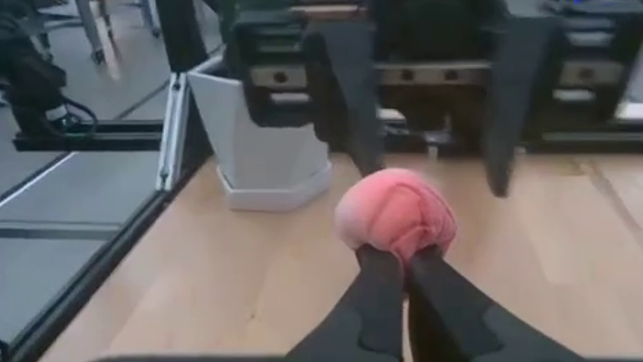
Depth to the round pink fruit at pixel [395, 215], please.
about 10.1 centimetres
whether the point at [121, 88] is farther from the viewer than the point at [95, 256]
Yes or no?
yes
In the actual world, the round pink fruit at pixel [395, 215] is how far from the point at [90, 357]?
about 30.9 centimetres
